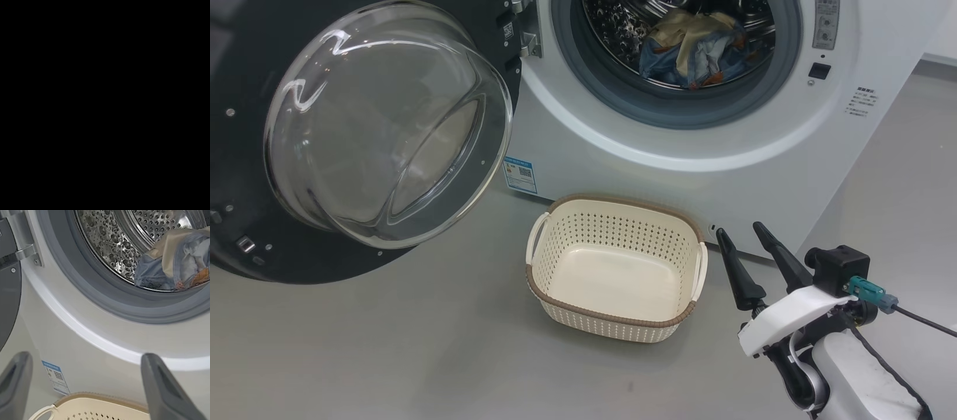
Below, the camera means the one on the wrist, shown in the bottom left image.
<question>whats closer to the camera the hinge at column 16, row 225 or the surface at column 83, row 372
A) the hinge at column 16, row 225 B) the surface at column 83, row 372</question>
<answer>A)</answer>
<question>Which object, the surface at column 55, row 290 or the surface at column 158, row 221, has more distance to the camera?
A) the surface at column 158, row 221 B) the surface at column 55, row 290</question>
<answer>A)</answer>
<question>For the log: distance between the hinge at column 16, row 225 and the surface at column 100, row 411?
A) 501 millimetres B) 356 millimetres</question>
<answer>B)</answer>
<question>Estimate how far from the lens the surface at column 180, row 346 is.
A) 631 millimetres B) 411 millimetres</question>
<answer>B)</answer>
